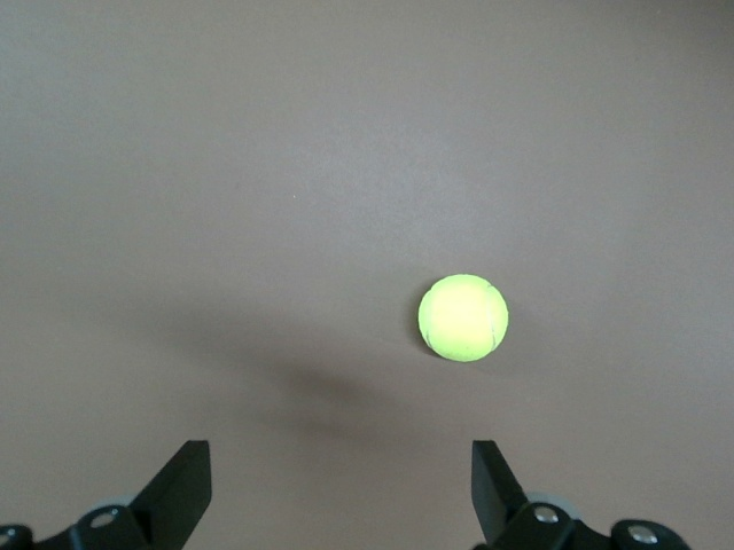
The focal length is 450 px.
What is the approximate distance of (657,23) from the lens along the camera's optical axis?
370 mm

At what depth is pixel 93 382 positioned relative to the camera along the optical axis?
0.365 m

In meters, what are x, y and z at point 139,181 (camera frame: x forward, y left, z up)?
(0.359, 0.188, 0.080)

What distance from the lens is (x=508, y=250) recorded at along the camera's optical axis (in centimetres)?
37.4

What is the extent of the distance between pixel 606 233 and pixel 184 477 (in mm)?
368

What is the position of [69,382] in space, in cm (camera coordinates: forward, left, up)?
(36.4, 24.9, -8.4)

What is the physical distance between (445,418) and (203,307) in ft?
0.733

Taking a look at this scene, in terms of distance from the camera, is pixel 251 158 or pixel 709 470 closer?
pixel 251 158

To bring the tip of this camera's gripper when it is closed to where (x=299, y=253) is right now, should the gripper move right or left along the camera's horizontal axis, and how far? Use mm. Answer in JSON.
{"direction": "left", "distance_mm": 48}

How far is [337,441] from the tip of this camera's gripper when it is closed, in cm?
22.4

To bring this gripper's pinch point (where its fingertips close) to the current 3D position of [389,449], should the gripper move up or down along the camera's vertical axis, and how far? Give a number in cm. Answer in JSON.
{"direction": "down", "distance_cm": 8.2}

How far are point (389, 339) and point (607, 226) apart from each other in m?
0.209

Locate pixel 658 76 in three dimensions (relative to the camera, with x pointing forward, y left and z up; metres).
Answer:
(0.372, -0.243, 0.172)

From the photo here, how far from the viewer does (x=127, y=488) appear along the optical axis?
370 millimetres

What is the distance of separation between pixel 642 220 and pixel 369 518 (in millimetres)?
346

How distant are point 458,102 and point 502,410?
0.263 m

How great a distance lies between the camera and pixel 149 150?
1.176 feet

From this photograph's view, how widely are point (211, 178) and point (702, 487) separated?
0.500 m

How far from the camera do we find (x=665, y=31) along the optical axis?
0.370m

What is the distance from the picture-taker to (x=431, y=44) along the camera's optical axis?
0.363 meters

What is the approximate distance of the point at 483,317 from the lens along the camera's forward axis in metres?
0.315

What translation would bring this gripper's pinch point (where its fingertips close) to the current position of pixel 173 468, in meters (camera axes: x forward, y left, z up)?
(-0.036, 0.047, 0.008)

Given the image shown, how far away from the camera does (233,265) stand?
36.5 cm
